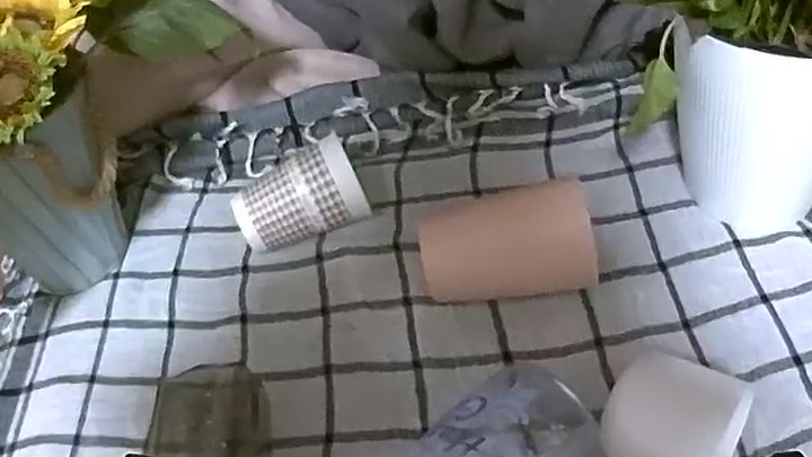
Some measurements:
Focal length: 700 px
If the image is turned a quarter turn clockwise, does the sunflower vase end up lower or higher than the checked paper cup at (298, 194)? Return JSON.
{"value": "higher"}
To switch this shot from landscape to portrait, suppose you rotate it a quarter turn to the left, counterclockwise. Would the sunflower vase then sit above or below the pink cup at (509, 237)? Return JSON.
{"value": "below"}
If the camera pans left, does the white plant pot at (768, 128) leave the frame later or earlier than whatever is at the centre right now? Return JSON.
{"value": "earlier"}
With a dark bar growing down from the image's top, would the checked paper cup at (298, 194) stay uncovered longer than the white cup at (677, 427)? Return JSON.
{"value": "no"}
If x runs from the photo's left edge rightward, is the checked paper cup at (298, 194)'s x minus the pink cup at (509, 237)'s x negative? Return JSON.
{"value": "yes"}
